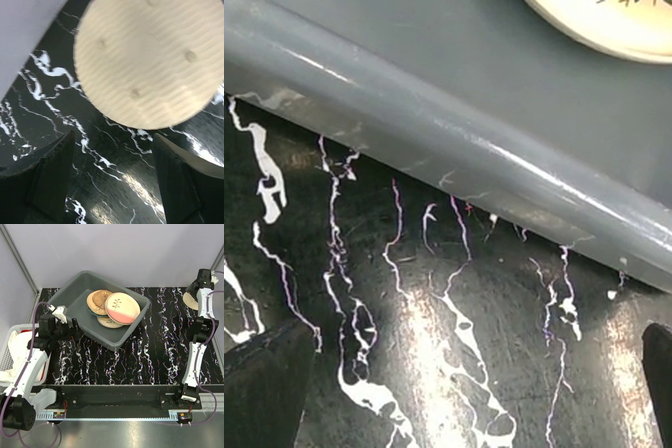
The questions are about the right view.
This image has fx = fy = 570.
i need the depth for pixel [253, 28]
(Unit: cm) 16.4cm
how far between pixel [637, 240] and the leaf-sprig plate located at [632, 6]
(Unit: cm) 18.6cm
What's the depth of pixel [595, 0] in this frame (cm)? 31.6cm
